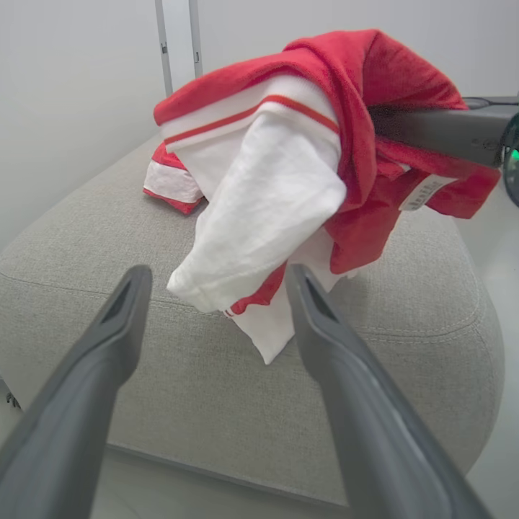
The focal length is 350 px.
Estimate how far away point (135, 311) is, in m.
0.090
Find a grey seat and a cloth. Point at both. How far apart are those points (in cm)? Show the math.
Grey seat: pixel (220, 413), depth ≈ 32.7 cm
Cloth: pixel (310, 184), depth ≈ 15.6 cm
Offset across the image ≈ 18.8 cm
Depth offset = 32.7 - 15.6 = 17.1 cm
Straight-line distance = √(offset across the image² + depth offset²) = √(18.8² + 17.1²) = 25.4 cm
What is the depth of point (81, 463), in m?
0.063
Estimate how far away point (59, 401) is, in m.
0.065
